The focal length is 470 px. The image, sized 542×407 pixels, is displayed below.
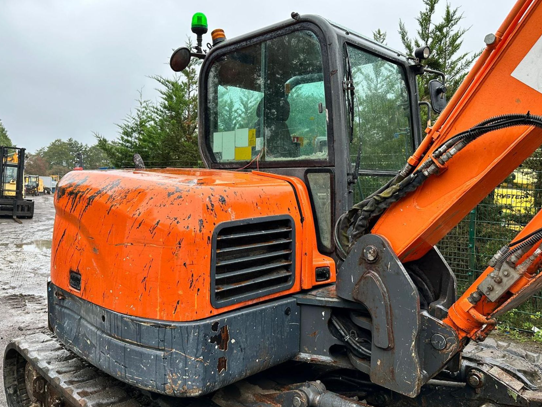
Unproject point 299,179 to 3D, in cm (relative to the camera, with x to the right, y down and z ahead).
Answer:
(17, -14, 280)

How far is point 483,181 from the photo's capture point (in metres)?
2.05

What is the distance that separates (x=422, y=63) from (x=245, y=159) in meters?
1.55

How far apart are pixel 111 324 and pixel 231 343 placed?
0.63 m

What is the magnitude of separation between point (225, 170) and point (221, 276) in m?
1.11

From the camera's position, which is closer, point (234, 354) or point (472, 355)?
point (234, 354)

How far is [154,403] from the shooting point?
8.69ft

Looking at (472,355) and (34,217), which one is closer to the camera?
(472,355)

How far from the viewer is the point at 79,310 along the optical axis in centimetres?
270

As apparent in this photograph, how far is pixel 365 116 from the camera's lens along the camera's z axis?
116 inches

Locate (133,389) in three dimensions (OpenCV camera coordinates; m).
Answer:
(-0.84, 1.13, 2.82)

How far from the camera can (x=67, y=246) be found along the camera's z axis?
2843 mm

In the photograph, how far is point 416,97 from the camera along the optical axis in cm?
353

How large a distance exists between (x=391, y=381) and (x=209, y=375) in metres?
0.85

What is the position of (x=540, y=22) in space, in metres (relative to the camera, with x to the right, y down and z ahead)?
(1.08, -0.73, 1.88)

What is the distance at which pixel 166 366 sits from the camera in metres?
2.15

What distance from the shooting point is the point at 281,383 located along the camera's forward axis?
2762 mm

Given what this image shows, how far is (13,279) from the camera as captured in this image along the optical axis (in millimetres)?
8483

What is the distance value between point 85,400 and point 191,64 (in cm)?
912

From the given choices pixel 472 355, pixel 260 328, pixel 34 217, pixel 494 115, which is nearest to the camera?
pixel 494 115

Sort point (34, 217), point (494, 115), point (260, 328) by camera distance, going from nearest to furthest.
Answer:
point (494, 115) → point (260, 328) → point (34, 217)

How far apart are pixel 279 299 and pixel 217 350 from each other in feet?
1.58
